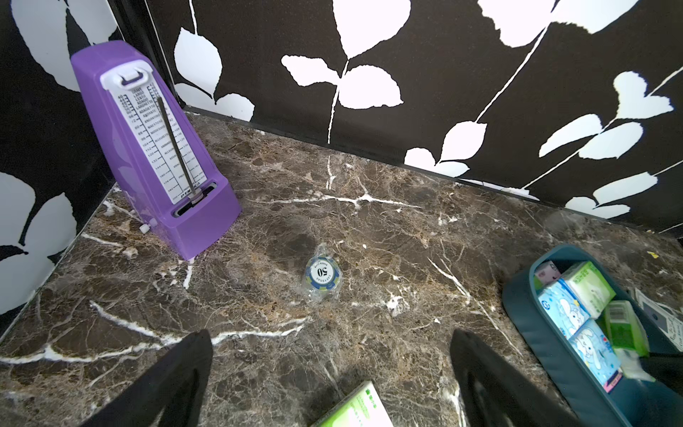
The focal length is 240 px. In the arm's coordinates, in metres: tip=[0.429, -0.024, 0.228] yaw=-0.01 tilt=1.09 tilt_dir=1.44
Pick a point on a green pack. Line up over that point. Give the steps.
Green pack: pixel (359, 411)
Going straight down, the gripper lands at: (291, 369)
Gap right in the picture ≈ 0.068 m
Gap up in the picture ≈ -0.033 m
Picture right, in the arm's axes = (cos(yaw), sin(yaw)) = (cos(-0.01), sin(-0.01)) = (1.000, -0.010)
Picture up, in the arm's axes = (-sin(yaw), cos(yaw)) = (0.010, 1.000)
Move = gap right · picture right + gap up · picture up = 0.068 · (1.000, -0.010) + (-0.033) · (0.010, 1.000) = (0.068, -0.034) m
Target = tip + move = (0.429, -0.024) + (0.068, -0.034) = (0.497, -0.058) m
Length of the move = √(0.068² + (-0.034)²) = 0.076 m
Lined up to begin with (within 0.02 m)? 0.076 ≥ 0.02, so no
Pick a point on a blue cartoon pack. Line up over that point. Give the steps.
Blue cartoon pack: pixel (563, 307)
Going straight down, the gripper lands at: (291, 369)
Gap right in the picture ≈ 0.346 m
Gap up in the picture ≈ 0.065 m
Picture right, in the arm's axes = (cos(yaw), sin(yaw)) = (cos(-0.01), sin(-0.01)) = (1.000, -0.010)
Picture up, in the arm's axes = (-sin(yaw), cos(yaw)) = (0.010, 1.000)
Move = gap right · picture right + gap up · picture up = 0.346 · (1.000, -0.010) + 0.065 · (0.010, 1.000) = (0.347, 0.062) m
Target = tip + move = (0.429, -0.024) + (0.347, 0.062) = (0.776, 0.038) m
Length of the move = √(0.347² + 0.062²) = 0.352 m
Lined up to begin with (within 0.02 m)? 0.352 ≥ 0.02, so no
